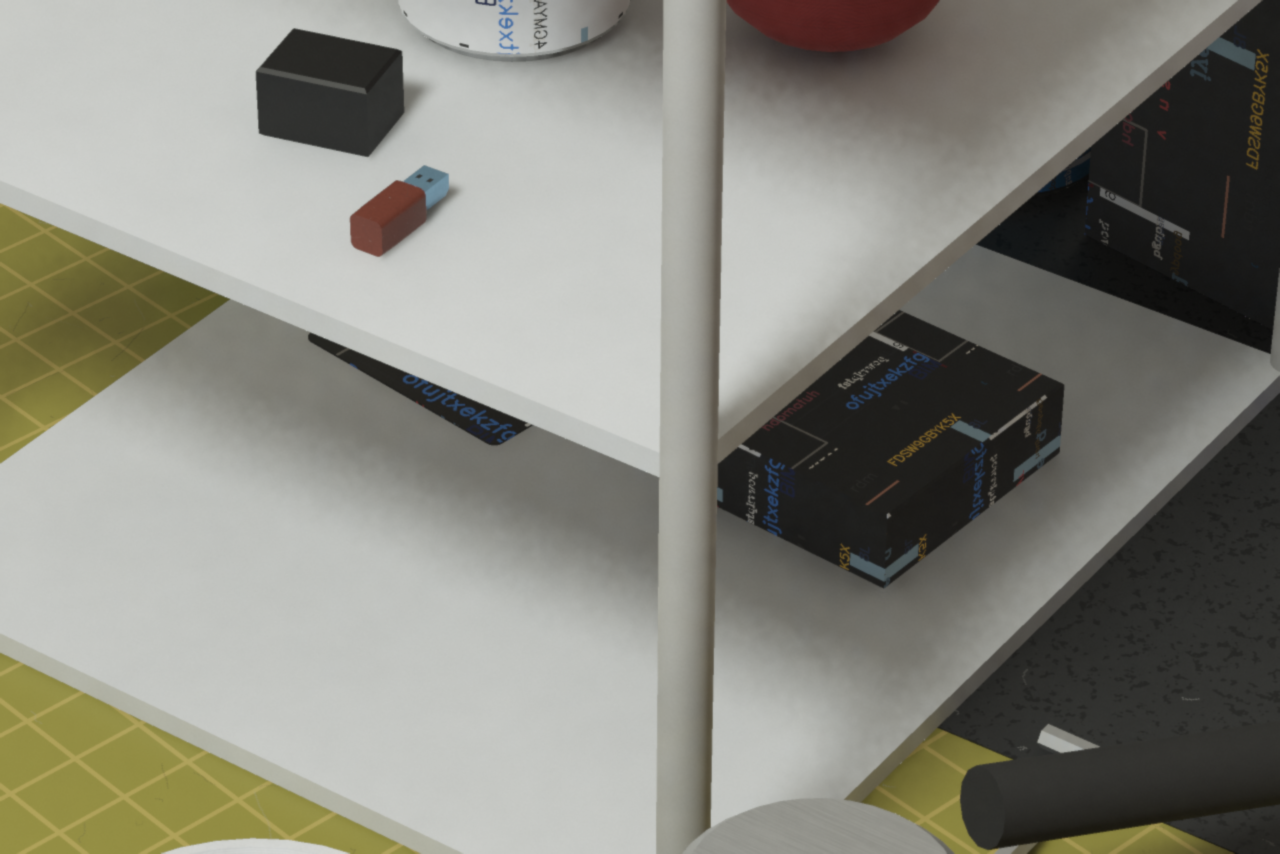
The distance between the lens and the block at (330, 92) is 1.20 metres.
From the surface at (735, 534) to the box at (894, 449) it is 0.05 metres.
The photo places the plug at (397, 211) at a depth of 1.17 metres.
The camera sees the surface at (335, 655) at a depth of 1.30 metres.
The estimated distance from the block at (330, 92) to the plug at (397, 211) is 0.05 metres.
